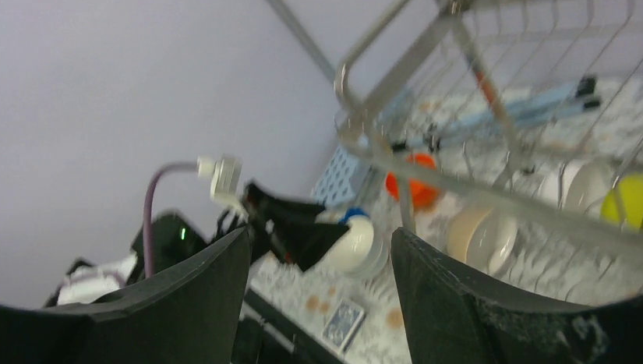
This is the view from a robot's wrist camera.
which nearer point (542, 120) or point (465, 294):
Point (465, 294)
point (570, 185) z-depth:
42.7 centimetres
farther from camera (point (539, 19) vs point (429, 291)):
Point (539, 19)
